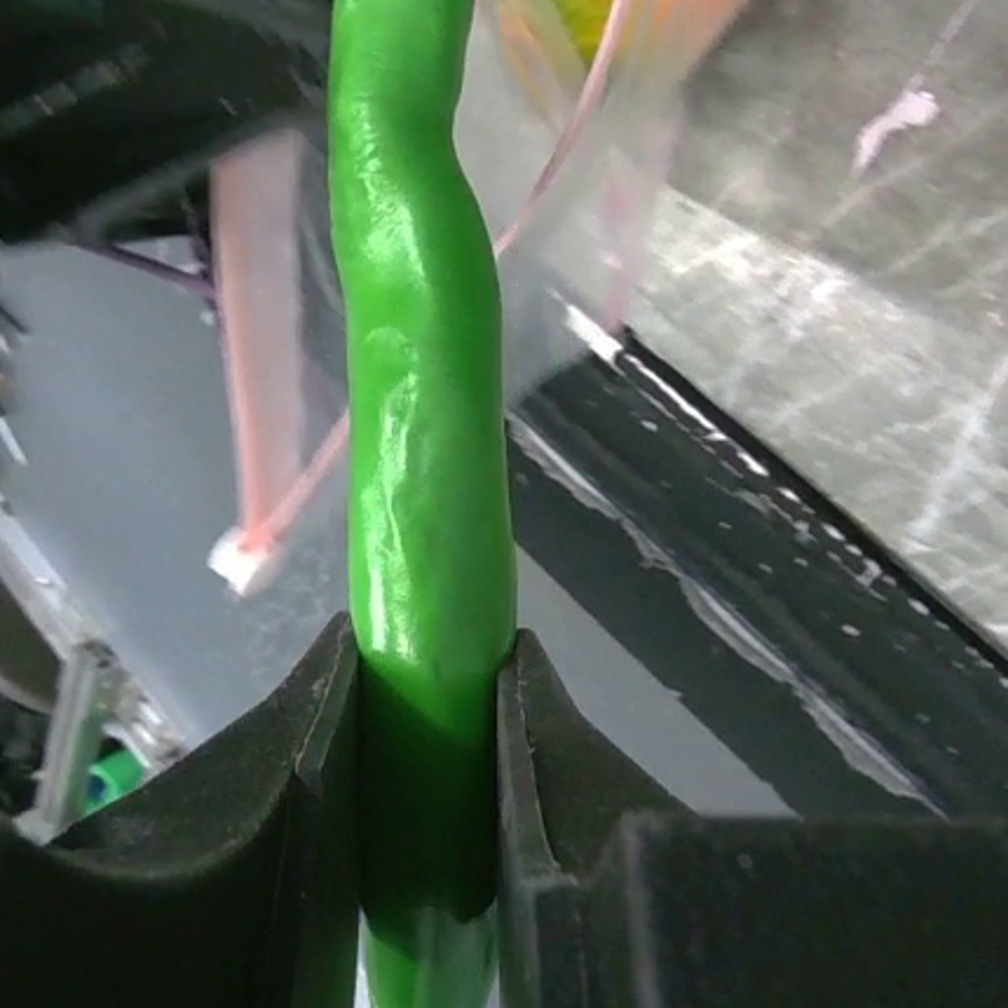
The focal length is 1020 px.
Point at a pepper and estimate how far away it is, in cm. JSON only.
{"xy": [418, 369], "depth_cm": 12.2}
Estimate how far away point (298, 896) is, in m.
0.071
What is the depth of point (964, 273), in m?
0.345
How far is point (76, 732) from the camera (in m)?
0.878
